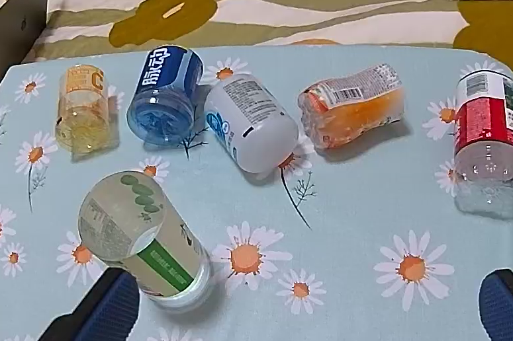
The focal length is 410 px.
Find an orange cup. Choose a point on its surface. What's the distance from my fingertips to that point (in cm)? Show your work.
Where the fingertips would meet: pixel (309, 270), depth ≈ 12.9 cm
Orange cup: pixel (351, 104), depth ≈ 34.3 cm
Forward = object depth - fingertip depth = 34.3 - 12.9 = 21.4 cm
Right of the fingertips ≈ 3.8 cm
Down from the fingertips ≈ -8.3 cm
Total distance = √(forward² + right² + down²) = √(21.4² + 3.8² + (-8.3)²) = 23.3 cm
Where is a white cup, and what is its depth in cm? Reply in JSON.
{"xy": [249, 120], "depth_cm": 32.9}
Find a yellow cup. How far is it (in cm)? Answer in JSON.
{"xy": [82, 108], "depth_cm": 35.6}
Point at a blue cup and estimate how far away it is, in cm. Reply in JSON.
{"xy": [166, 98], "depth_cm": 35.0}
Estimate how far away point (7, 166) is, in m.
0.386
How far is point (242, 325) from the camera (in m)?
0.290
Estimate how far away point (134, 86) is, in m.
0.446
